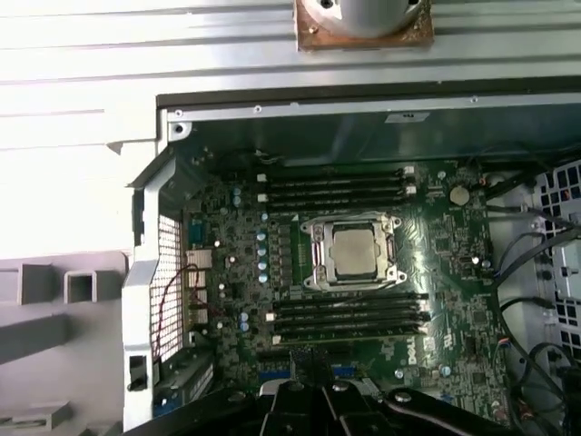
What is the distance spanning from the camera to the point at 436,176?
0.374m

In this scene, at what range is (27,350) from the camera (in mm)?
312

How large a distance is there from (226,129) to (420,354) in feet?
0.913

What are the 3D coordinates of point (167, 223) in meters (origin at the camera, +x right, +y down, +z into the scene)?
(-0.100, 0.002, 0.296)

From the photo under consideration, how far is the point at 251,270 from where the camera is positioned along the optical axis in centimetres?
35.9

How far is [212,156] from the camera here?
0.319 meters

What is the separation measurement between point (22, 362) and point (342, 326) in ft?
1.067

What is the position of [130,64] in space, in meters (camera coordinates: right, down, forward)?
(-0.181, -0.180, 0.408)

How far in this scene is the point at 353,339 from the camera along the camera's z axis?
35.1cm

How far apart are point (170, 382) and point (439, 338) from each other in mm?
254

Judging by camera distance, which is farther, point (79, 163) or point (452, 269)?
point (79, 163)

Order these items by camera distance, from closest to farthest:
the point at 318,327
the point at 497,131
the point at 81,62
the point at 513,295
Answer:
the point at 497,131 < the point at 318,327 < the point at 513,295 < the point at 81,62

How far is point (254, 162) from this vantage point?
351 mm

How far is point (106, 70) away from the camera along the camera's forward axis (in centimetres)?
40.7

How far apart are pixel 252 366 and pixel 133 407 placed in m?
0.160

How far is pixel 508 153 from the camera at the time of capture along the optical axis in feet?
1.208

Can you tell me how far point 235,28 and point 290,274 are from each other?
288 millimetres

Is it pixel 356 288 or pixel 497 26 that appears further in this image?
pixel 497 26

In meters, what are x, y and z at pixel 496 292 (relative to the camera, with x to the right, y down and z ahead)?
(0.203, 0.069, 0.349)

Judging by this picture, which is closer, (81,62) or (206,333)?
(206,333)

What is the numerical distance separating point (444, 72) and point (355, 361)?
334 mm

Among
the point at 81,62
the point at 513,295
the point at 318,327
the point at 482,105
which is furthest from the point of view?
the point at 81,62

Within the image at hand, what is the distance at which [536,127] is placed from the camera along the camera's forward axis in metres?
0.286
